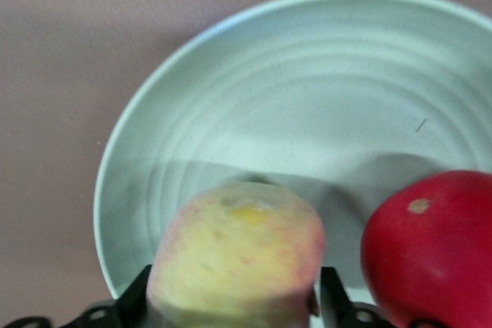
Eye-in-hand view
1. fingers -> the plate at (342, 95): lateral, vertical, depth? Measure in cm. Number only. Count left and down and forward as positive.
[-4.7, -9.2, -0.7]
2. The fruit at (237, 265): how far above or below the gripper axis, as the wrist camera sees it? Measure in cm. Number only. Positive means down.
-3.0
